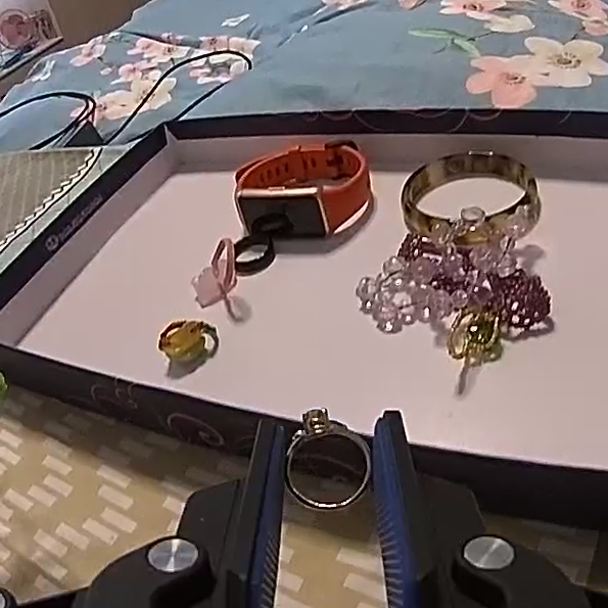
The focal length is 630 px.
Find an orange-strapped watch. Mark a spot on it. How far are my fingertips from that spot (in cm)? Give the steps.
Where the fingertips would meet: pixel (329, 457), depth ≈ 12.9 cm
Orange-strapped watch: pixel (307, 191), depth ≈ 27.1 cm
Ahead = object depth - fingertip depth = 27.1 - 12.9 = 14.2 cm
Right of the fingertips ≈ -0.9 cm
Down from the fingertips ≈ -7.6 cm
Distance = √(ahead² + right² + down²) = √(14.2² + (-0.9)² + (-7.6)²) = 16.1 cm
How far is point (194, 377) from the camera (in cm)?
23.7
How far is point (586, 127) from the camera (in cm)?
26.5
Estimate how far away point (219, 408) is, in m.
0.182
